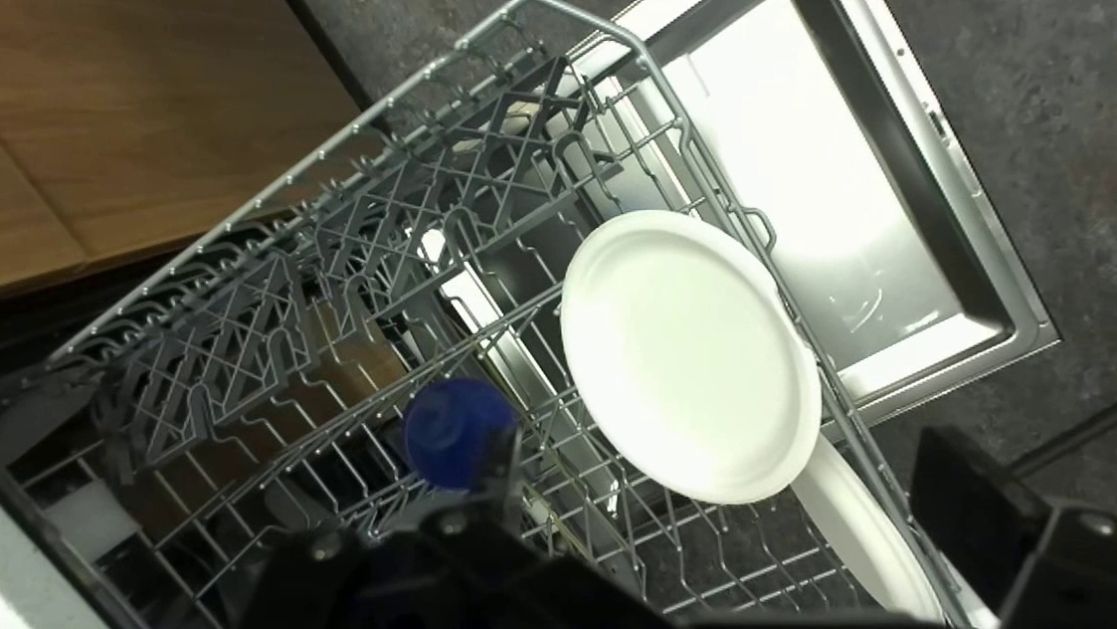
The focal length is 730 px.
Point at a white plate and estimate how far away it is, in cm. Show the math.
Pixel: (688, 354)
Endpoints: (614, 219), (760, 498)
Apparent size = √((760 − 614)² + (498 − 219)²) = 315 px
Real size ≈ 17.6 cm
Distance = focal length × real size ÷ apparent size = 730 × 17.6 ÷ 315 = 40.8 cm
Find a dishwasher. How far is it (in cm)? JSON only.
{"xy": [180, 429], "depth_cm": 47.3}
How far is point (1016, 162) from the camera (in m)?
1.00
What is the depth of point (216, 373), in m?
0.48
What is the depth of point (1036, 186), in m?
1.00
